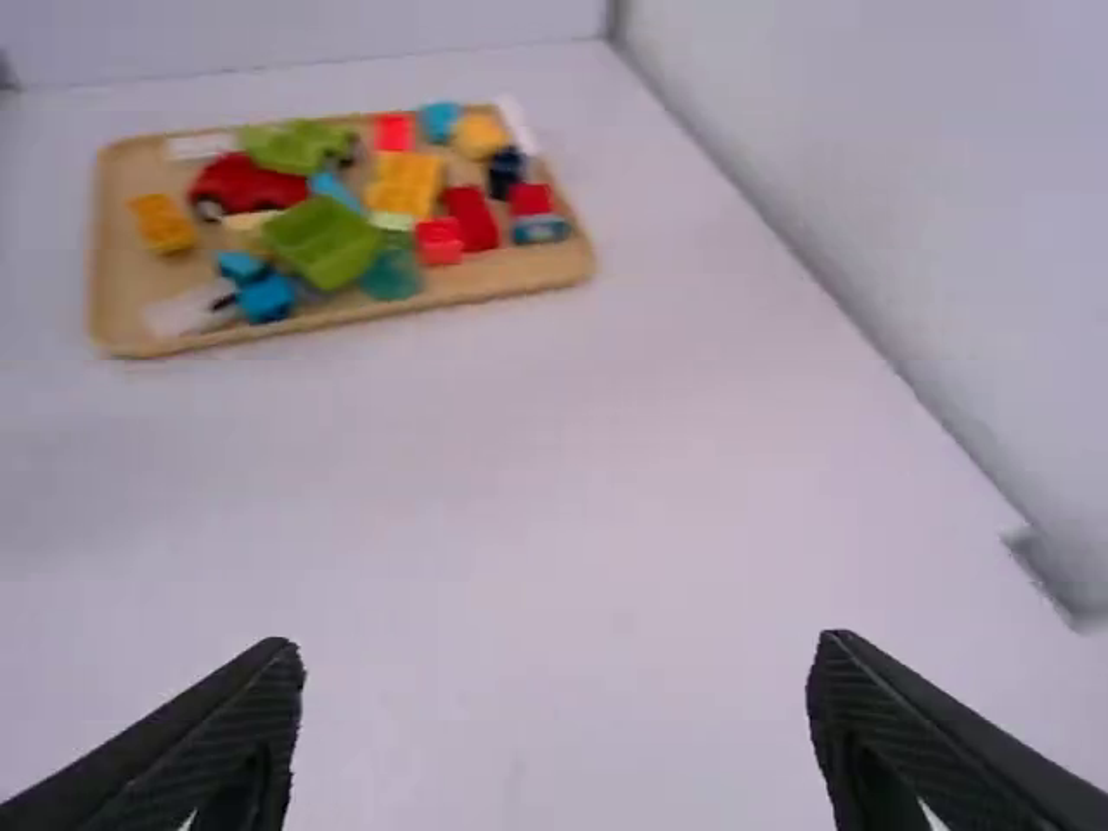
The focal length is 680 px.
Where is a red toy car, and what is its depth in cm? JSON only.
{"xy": [232, 186], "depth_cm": 53.9}
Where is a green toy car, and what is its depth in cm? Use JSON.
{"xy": [302, 146], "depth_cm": 56.6}
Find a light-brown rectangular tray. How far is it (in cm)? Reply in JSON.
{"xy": [132, 277], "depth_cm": 50.7}
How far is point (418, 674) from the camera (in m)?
0.36
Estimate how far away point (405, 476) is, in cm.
43.2
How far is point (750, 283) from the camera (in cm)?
58.2
